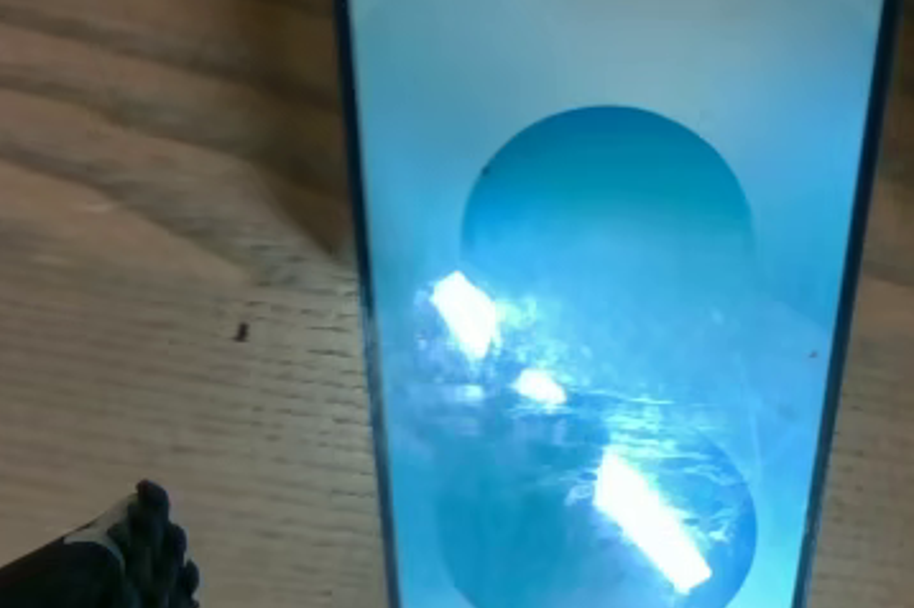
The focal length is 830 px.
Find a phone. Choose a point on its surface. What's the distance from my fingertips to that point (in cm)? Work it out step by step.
Where the fingertips would meet: pixel (575, 565), depth: about 9.5 cm
Phone: pixel (614, 44), depth: about 11.1 cm
Forward = object depth - fingertip depth = 11.1 - 9.5 = 1.6 cm
Right of the fingertips: about 0.5 cm
Down from the fingertips: about -6.4 cm
Distance = sqrt(forward^2 + right^2 + down^2) = sqrt(1.6^2 + 0.5^2 + (-6.4)^2) = 6.6 cm
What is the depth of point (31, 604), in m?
0.073
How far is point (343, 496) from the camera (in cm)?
15.0
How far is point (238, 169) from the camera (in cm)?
12.7
